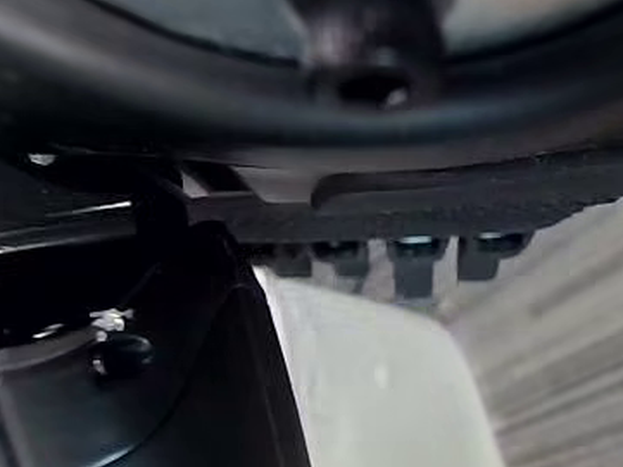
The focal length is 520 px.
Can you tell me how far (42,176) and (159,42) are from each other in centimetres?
2.5

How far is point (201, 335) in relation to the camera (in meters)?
0.061

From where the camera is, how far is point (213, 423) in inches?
2.36

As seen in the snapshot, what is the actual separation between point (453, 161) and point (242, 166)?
0.026 meters

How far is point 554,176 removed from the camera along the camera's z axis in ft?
0.225

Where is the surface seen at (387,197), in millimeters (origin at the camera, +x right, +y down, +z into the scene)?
(11, -5, 74)

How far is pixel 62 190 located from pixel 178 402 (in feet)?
0.102

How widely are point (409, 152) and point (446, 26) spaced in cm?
1.3

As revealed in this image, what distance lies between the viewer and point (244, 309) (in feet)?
0.227

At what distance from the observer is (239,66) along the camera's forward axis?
57 mm

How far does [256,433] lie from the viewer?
0.067 meters

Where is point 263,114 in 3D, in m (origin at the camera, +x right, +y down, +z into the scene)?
(-0.005, -0.013, 0.059)

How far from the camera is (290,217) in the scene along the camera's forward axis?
8.0cm

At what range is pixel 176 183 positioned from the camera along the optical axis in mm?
70

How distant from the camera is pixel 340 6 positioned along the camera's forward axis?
5.1 centimetres

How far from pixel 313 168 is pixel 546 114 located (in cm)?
2.7

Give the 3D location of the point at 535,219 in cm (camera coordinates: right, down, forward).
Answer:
(3.5, -0.2, 8.2)
